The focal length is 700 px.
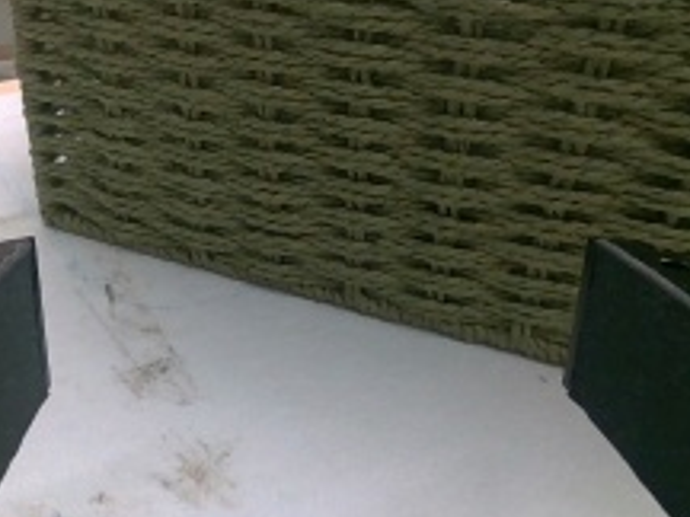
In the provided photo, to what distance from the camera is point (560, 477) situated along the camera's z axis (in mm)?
178

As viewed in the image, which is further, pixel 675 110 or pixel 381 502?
pixel 675 110

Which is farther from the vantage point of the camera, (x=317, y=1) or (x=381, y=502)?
(x=317, y=1)

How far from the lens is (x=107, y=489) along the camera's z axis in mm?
155

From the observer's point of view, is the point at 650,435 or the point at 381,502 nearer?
the point at 650,435

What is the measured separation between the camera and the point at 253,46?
20.3cm

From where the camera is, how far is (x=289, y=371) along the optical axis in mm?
196

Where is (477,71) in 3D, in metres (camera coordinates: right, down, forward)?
(0.034, -0.050, 0.192)

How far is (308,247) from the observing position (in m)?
0.22

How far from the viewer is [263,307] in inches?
8.61

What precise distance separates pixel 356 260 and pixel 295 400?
0.05 meters

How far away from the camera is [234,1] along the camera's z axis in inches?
7.81

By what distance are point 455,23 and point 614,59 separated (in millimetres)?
40

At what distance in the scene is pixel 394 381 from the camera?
0.651 feet

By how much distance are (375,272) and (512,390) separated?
53 mm

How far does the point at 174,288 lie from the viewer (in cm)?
22.2

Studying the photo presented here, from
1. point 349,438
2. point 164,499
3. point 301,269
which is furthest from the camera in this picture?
point 301,269

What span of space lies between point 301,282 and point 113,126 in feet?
0.27

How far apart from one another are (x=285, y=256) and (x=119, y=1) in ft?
0.31

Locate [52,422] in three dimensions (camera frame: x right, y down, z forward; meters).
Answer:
(-0.075, 0.043, 0.169)

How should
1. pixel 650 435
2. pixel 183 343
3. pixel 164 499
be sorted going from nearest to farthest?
pixel 650 435 → pixel 164 499 → pixel 183 343

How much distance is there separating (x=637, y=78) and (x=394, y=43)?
0.202ft

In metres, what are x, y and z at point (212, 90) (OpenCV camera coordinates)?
(-0.041, -0.052, 0.211)
